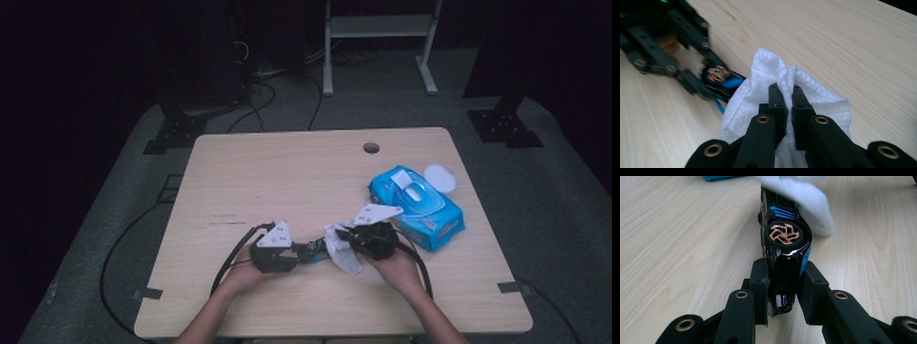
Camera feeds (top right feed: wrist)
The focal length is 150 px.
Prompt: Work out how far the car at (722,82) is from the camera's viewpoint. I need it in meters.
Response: ~0.136 m

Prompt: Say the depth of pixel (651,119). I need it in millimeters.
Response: ~173 mm

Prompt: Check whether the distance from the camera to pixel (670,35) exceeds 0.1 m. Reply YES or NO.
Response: YES

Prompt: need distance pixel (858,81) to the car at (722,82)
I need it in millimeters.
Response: ~189 mm

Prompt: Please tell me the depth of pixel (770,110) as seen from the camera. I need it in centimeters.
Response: ~7.3 cm

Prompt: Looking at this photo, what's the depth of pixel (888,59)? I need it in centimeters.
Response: ~24.7 cm

